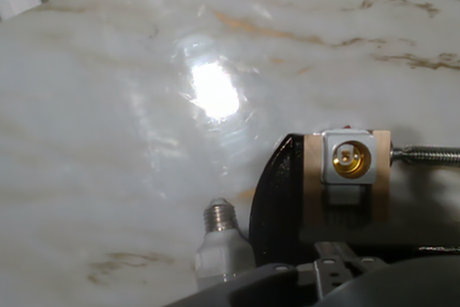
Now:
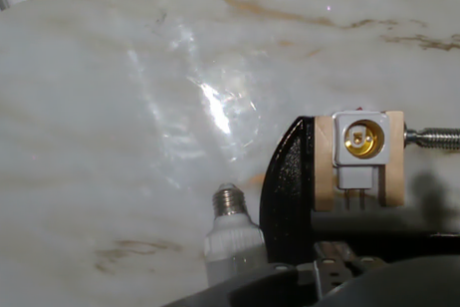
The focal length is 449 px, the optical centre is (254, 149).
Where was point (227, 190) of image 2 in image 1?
[218, 206]
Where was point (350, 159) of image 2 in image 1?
[338, 179]
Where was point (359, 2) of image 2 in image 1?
[350, 20]
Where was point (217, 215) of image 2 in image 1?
[208, 231]
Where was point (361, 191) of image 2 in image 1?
[349, 207]
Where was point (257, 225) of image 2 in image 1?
[247, 240]
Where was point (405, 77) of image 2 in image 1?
[393, 95]
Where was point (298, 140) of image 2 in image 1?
[287, 157]
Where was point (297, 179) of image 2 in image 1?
[286, 195]
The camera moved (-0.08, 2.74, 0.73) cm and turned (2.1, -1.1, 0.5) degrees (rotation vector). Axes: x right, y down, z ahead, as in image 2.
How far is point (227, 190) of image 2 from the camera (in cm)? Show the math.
In image 1: (218, 206)
Lens distortion: small
Corrected for the turn = (218, 206) rotated by (-2.1, 1.1, -0.5) degrees = (227, 223)
Parallax in y = 223 - 190 = 33 px
Pixels from centre = 223 - 149 = 74 px
Depth = (focal length × move down - pixels from centre × move ahead) / parallax = (449 × 2.74 - 74 × 0.73) / 33 = (1230.26 - 54.02) / 33 = 1176.24 / 33 = 35.6 cm
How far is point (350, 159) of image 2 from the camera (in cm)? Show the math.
In image 1: (338, 179)
Lens distortion: small
Corrected for the turn = (338, 179) rotated by (-2.1, 1.1, -0.5) degrees = (348, 195)
Parallax in y = 195 - 159 = 36 px
Pixels from centre = 195 - 149 = 46 px
Depth = (focal length × move down - pixels from centre × move ahead) / parallax = (449 × 2.74 - 46 × 0.73) / 36 = (1230.26 - 33.58) / 36 = 1196.68 / 36 = 33.2 cm
